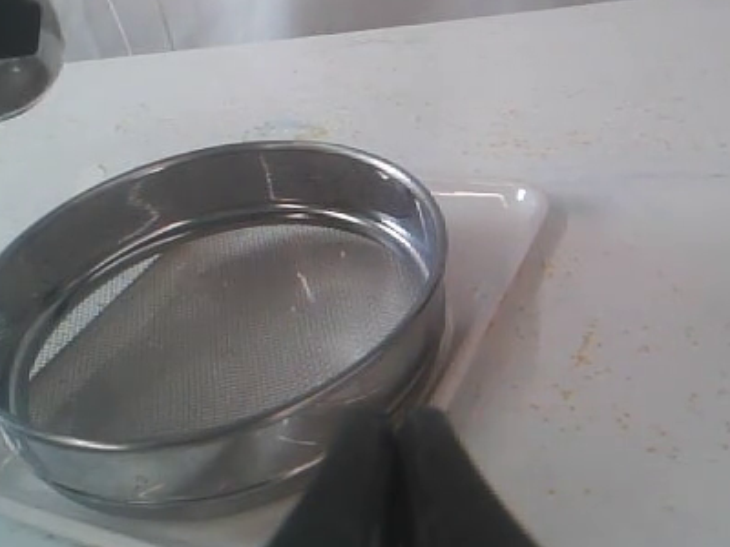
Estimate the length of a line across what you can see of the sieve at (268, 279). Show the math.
Real span ≈ 19.6 cm
Opposite edges: (24, 456), (411, 176)
Apparent span = √((411 − 24)² + (456 − 176)²) = 478 px
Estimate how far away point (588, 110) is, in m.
0.549
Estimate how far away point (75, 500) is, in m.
0.347
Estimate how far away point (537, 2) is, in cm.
75.8
